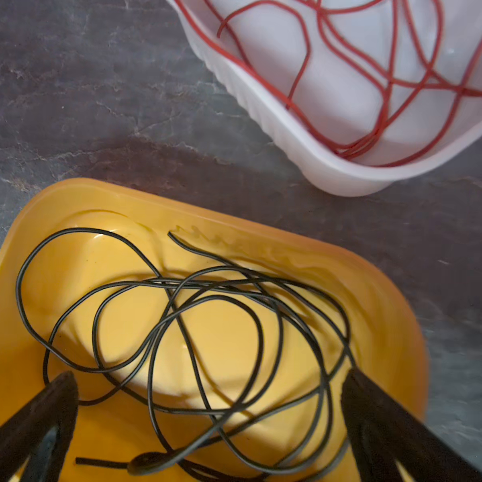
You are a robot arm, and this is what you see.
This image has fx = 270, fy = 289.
**In image terms, is the needed movement of the white plastic tub at (345, 178) to the left or to the right to align it with the gripper?**
Left

**Benchmarked against the yellow tray at (80, 262), is the white plastic tub at (345, 178) farther or closer from the viewer's standpoint?**
Closer

**Compared with the yellow tray at (80, 262), is the white plastic tub at (345, 178) further right or left in the photo?**
Right

